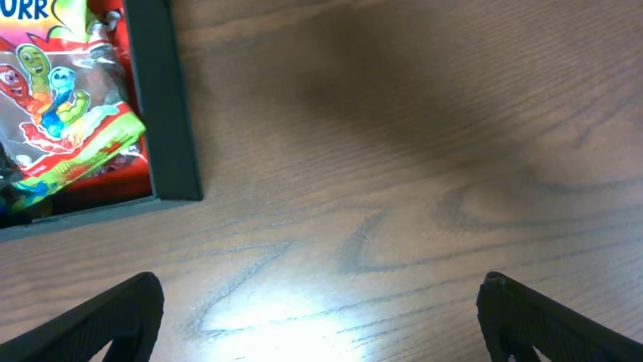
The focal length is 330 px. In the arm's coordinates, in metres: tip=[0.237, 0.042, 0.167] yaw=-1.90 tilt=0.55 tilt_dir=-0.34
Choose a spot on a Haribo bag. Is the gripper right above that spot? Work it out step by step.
Haribo bag: at (70, 124)
Where the gripper would land: (317, 246)
Offset right in the image ≈ -0.147 m
Offset up in the image ≈ 0.077 m
Image right, in the arm's axes = (cos(yaw), sin(yaw)) = (cos(-1.90), sin(-1.90)) = (-0.323, -0.946)
Image up, in the arm's axes = (-sin(yaw), cos(yaw)) = (0.946, -0.323)
Move = offset right × image right + offset up × image up = -0.147 × (-0.323, -0.946) + 0.077 × (0.946, -0.323) = (0.120, 0.114) m
Goal = tip + move = (0.237, 0.042) + (0.120, 0.114) = (0.357, 0.156) m
Distance to move = √(0.120² + 0.114²) = 0.166 m
Lined up (within 0.02 m)? 0.166 ≥ 0.02, so no
